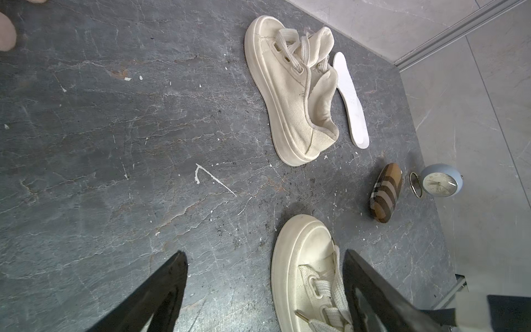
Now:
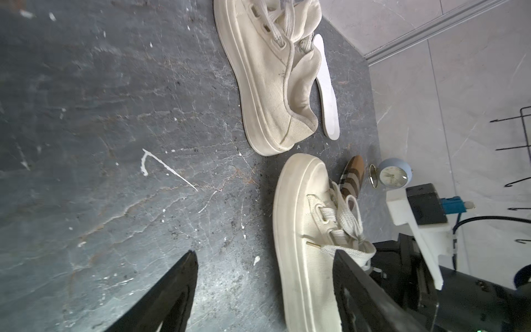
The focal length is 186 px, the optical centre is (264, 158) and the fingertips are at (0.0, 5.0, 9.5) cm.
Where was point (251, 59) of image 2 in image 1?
[275, 85]
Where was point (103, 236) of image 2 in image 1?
[170, 229]
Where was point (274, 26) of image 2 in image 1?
[293, 56]
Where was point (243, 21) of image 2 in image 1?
[268, 56]
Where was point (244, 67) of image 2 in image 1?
[270, 92]
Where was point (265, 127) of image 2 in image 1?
[291, 140]
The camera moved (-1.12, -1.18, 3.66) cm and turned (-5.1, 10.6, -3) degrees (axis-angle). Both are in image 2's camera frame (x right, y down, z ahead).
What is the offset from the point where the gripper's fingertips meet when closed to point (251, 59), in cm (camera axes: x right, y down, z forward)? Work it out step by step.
Same point in image 1: (275, 85)
Lens distortion: small
Without the rotation = (275, 85) rotated by (5.1, -10.6, 3) degrees = (245, 65)
Shift in x = 245 - 251 = -6 px, too small to triangulate
Depth ~ 23.9 cm
Right of the camera ~ -1.8 cm
Down from the camera ~ -12.0 cm
From the fingertips = (right, down, depth) - fingertips = (-1.8, -12.0, 23.9) - (0.0, 5.0, 9.5) = (-1.8, -17.0, 14.4) cm
Is that point where the fingertips would close? no
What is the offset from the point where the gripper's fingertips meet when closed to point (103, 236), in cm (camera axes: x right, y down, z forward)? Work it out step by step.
Same point in image 1: (170, 229)
Lens distortion: small, but non-square pixels can throw off triangulation
Depth ~ 16.0 cm
Right of the camera ~ -13.9 cm
Down from the camera ~ 6.3 cm
From the fingertips = (right, down, depth) - fingertips = (-13.9, 6.3, 16.0) - (0.0, 5.0, 9.5) = (-13.9, 1.3, 6.5) cm
Is that point where the fingertips would close? no
